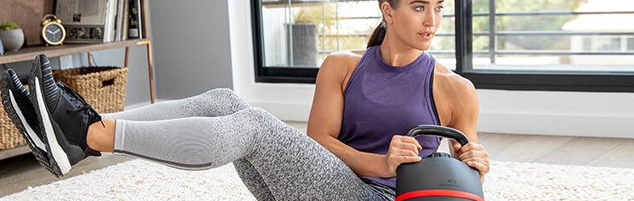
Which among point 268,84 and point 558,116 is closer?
point 558,116

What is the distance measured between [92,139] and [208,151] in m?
0.19

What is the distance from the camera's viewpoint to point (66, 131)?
55.8 inches

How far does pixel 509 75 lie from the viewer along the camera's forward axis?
3457 millimetres

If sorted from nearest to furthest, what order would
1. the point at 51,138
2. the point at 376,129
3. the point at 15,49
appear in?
the point at 51,138, the point at 376,129, the point at 15,49

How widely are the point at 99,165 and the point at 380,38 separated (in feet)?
5.20

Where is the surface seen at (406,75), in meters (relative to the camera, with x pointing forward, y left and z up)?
(1.70, -0.18, 0.05)

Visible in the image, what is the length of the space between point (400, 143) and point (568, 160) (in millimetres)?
1543

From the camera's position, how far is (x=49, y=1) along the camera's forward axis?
350 cm

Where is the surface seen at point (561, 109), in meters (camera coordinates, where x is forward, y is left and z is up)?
(3.37, -0.99, -0.04)

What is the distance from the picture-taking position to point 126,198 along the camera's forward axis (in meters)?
2.49

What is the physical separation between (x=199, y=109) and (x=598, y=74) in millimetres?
2155

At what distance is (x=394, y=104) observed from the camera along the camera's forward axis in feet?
5.48

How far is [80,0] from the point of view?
342 cm

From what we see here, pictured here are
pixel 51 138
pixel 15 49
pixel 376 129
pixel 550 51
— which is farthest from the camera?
pixel 550 51

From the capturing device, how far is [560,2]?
140 inches

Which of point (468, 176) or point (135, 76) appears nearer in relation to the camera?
point (468, 176)

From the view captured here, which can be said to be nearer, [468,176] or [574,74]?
[468,176]

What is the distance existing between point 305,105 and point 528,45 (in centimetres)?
103

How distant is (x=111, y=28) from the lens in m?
3.39

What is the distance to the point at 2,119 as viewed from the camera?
2.83m

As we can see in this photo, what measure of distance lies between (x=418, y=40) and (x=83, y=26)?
2076 millimetres

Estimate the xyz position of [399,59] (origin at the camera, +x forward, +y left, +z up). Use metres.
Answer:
(1.71, -0.17, 0.08)
